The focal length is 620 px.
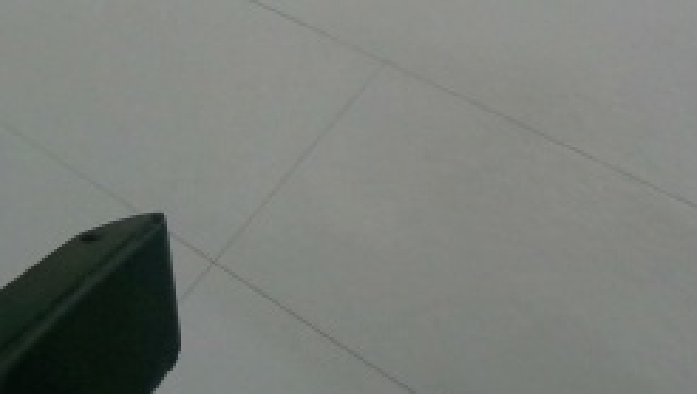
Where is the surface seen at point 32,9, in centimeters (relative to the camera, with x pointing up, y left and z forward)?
(7.5, 12.5, 26.2)

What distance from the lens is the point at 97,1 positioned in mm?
259

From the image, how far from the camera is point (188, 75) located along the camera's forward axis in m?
0.233

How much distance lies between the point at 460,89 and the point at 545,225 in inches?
2.31

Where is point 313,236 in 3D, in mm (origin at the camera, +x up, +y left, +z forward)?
(-12, 10, 193)

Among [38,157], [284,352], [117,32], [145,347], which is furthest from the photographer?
[117,32]

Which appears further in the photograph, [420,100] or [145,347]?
[420,100]

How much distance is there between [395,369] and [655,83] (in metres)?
0.132

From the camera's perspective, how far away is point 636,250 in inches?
6.89

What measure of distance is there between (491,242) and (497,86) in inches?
2.37

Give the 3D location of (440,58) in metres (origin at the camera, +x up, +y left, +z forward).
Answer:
(0.050, -0.034, 0.221)

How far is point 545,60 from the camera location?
0.214m

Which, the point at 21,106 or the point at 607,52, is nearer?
the point at 607,52

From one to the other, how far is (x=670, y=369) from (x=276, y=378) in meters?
0.108

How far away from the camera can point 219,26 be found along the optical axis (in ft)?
0.799

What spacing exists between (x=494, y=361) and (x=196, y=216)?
0.337 feet

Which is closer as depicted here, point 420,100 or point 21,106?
point 420,100

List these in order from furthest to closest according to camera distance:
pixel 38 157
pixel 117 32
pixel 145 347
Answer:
pixel 117 32 > pixel 38 157 > pixel 145 347

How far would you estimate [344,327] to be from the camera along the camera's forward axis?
0.583ft

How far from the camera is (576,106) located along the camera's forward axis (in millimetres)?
203

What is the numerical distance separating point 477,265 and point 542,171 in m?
0.039

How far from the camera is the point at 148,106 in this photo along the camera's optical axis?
22.8cm

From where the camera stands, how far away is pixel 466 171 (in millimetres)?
196
